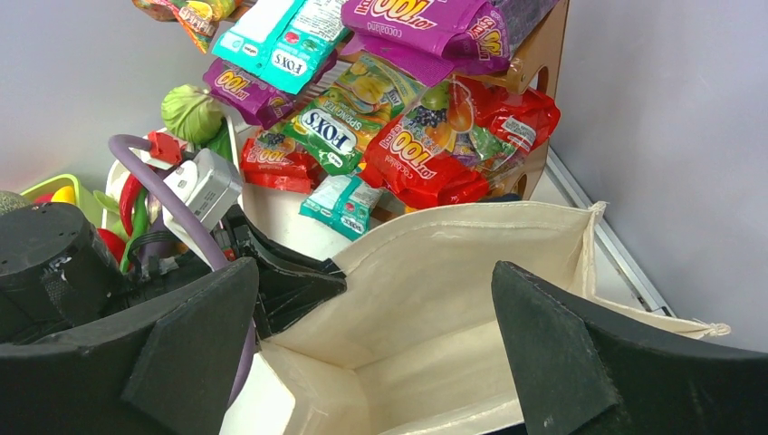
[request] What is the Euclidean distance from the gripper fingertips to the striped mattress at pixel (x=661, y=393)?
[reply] This photo doesn't show any striped mattress.
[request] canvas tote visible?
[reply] Yes
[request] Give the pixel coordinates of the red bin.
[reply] I don't see any red bin in this image.
